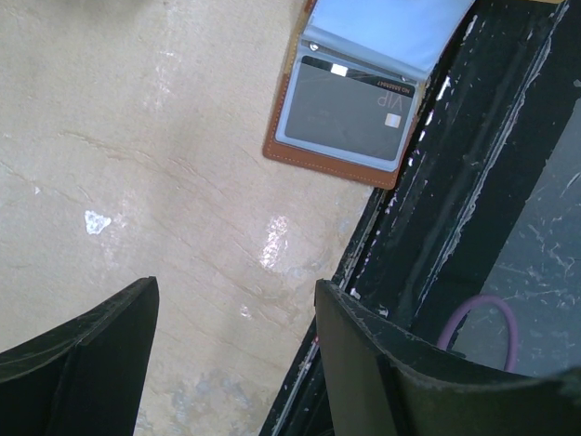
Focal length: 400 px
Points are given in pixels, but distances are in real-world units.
The Euclidean distance from the spot at (335, 390) to the spot at (482, 182) measures 263 mm.
The camera sees the spot at (335, 390) at a depth of 111 mm.
Along the camera's viewing axis, the spot at (300, 379) is 332 mm out.
Checking the spot at (482, 182) against the spot at (48, 402), the one with less depth is the spot at (48, 402).
Of the spot at (50, 104) and the spot at (257, 348), nearest the camera position is the spot at (50, 104).
The distance from the camera to the spot at (165, 30) is 247 mm.
